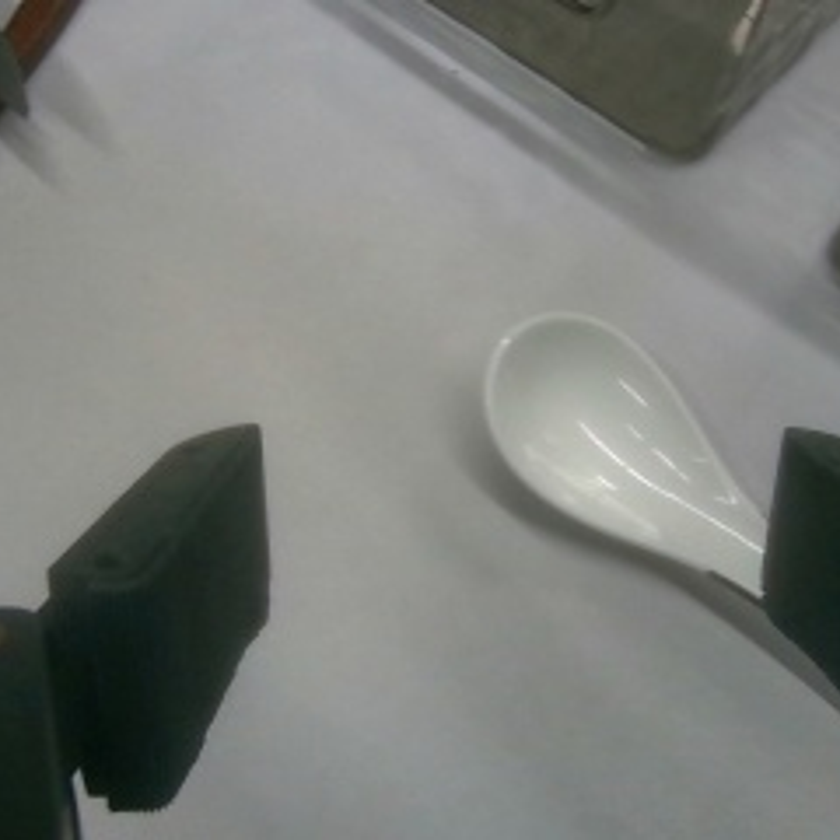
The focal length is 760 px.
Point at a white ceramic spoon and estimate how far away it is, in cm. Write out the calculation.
Pixel: (600, 428)
Opposite edges: (576, 519), (687, 407)
Size in pixels = √((687 - 576)² + (519 - 407)²) = 158 px
True size ≈ 3.7 cm
Depth = focal length × true size / size in pixels = 760 × 3.7 / 158 = 17.8 cm
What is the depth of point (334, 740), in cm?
16.5
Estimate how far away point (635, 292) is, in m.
0.201
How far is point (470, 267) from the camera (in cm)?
20.6
